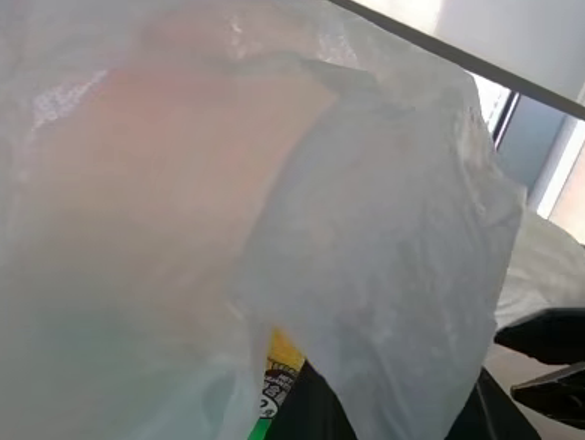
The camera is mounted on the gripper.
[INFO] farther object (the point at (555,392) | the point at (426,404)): The point at (555,392).
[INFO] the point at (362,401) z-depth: 0.061 m.
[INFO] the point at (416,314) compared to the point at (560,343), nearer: The point at (416,314).
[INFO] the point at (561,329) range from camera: 0.262 m.
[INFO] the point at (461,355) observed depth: 0.066 m.
